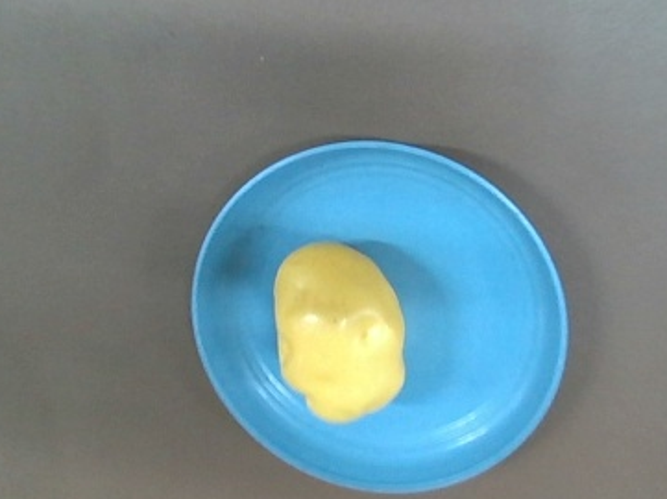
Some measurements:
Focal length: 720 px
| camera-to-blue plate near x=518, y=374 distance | 363 millimeters |
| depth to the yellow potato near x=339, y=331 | 337 millimeters |
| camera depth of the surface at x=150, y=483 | 465 millimeters |
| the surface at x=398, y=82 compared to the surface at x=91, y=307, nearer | the surface at x=398, y=82 |
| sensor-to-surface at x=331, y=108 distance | 361 millimeters |
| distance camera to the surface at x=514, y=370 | 364 millimeters |
